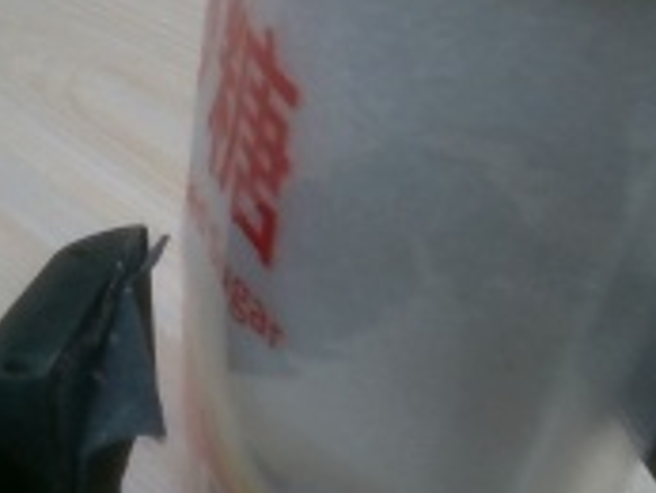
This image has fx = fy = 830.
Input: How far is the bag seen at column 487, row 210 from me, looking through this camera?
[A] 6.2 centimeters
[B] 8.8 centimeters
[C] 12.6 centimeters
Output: A
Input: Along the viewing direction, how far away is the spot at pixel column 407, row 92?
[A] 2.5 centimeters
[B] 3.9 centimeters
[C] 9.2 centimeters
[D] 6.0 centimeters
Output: D
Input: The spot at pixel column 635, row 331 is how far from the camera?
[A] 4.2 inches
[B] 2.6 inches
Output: B
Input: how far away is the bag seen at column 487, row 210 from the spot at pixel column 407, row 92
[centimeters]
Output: 1.1 centimeters
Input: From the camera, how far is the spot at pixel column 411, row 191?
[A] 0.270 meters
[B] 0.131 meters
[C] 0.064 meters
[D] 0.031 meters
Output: C
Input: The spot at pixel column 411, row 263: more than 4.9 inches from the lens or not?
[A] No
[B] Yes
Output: A
